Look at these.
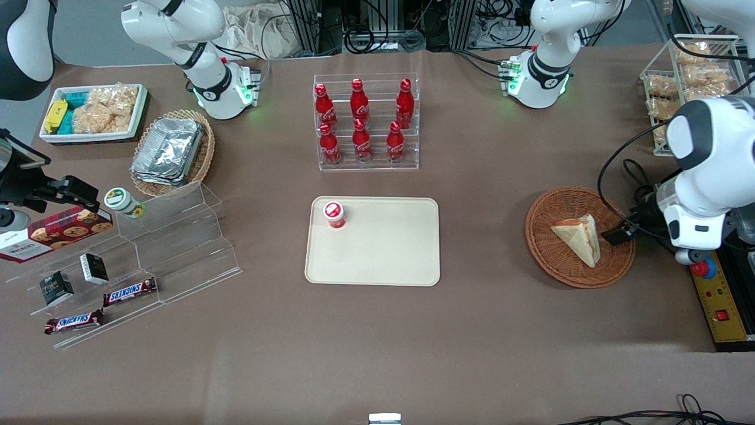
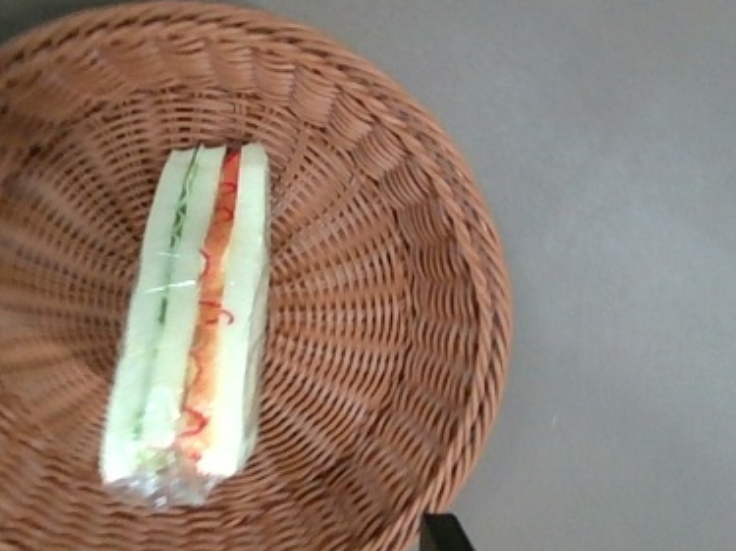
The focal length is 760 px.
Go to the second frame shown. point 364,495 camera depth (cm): 38.4
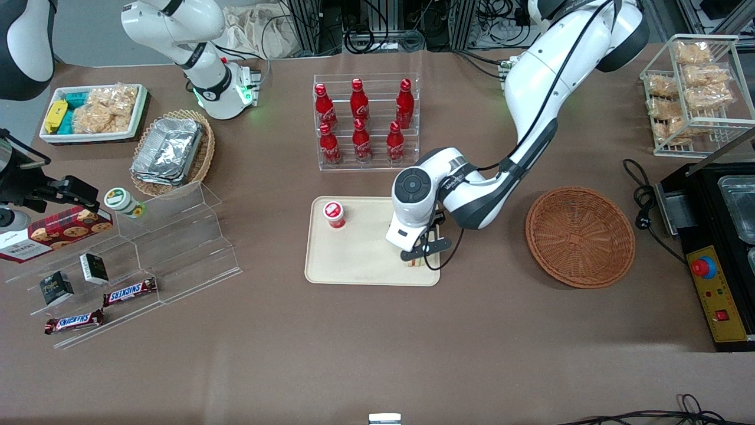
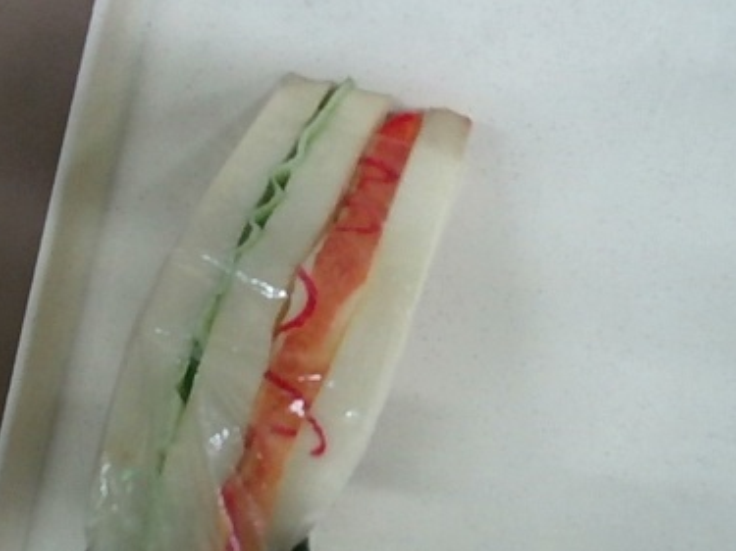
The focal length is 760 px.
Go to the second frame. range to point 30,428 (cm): 38.3
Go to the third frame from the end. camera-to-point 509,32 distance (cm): 36.3
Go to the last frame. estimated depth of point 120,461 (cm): 12.7
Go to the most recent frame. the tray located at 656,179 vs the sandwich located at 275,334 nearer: sandwich
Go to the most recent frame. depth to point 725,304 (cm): 20.4
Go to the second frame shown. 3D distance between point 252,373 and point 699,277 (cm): 24.2
